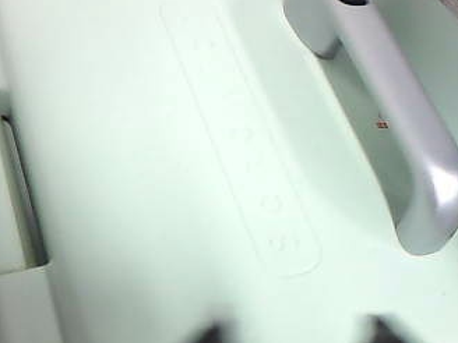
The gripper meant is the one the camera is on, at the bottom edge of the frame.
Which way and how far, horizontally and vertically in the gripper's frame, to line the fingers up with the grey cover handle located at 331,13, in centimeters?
Right 1.3 centimeters; up 4.4 centimeters.

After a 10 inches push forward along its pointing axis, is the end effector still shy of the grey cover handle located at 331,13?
No.

